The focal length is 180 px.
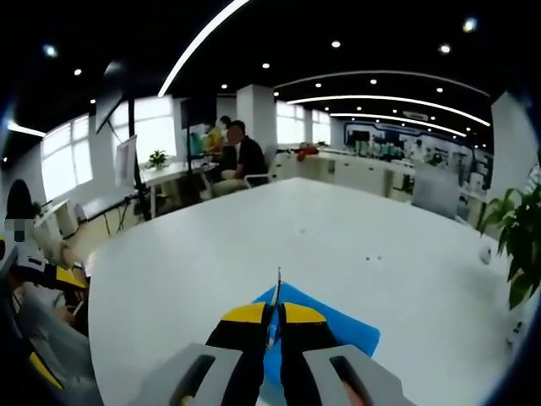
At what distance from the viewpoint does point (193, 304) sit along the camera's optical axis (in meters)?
0.266

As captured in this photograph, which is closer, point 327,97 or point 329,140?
point 327,97

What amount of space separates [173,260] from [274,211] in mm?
385

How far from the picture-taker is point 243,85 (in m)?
3.468

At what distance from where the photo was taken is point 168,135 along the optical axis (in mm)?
3430

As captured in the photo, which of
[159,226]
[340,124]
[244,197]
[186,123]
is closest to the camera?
[159,226]

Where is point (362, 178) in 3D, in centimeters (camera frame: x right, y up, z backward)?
(126.8, 52.6, -227.0)

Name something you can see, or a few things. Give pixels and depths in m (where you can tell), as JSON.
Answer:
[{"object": "blue container", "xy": [339, 326], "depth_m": 0.195}, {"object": "slim tweezers", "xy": [278, 293]}]

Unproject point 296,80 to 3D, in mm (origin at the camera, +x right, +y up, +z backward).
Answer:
(536, 3069, -3180)

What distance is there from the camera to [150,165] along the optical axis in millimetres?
2481

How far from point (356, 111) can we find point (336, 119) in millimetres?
840

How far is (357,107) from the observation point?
15.225 feet

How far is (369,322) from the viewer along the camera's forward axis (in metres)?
0.218

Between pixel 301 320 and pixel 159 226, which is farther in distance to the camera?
pixel 159 226

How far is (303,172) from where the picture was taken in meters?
3.078

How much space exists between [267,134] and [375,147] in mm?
3104

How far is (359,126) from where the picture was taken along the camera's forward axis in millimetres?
4987

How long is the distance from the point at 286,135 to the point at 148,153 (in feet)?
13.330
